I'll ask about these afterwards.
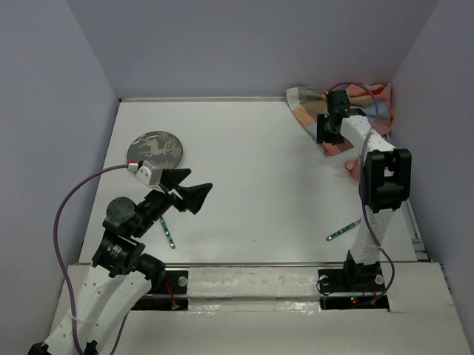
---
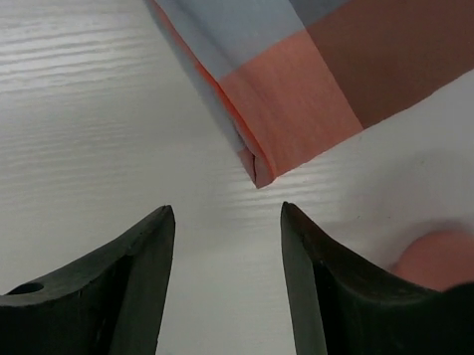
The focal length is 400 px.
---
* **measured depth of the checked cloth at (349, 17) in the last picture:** 191 mm.
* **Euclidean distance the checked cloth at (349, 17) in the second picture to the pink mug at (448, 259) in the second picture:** 138 mm.
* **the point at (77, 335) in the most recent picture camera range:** 63 mm.
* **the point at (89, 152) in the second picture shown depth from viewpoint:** 207 mm.
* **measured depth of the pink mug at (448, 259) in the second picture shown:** 212 mm.
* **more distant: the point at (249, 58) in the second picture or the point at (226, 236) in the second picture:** The point at (226, 236) in the second picture.
